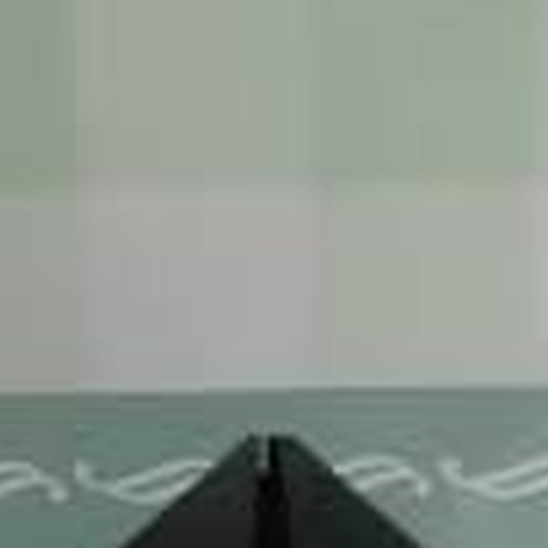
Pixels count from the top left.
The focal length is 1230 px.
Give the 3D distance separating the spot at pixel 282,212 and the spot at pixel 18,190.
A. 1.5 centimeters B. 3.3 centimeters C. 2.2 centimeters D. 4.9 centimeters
D
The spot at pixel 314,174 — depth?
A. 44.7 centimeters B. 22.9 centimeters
B
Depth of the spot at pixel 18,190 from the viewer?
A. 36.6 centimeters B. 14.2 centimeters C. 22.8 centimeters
C
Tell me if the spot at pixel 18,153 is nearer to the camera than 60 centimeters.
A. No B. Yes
B
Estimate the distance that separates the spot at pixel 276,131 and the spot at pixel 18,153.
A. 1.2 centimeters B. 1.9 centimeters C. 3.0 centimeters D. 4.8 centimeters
D
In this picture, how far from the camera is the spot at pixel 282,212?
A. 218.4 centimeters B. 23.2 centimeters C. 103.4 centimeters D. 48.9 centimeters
B
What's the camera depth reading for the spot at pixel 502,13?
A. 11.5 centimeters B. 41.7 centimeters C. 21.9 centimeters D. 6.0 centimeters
C
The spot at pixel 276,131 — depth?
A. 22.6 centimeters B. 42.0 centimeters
A
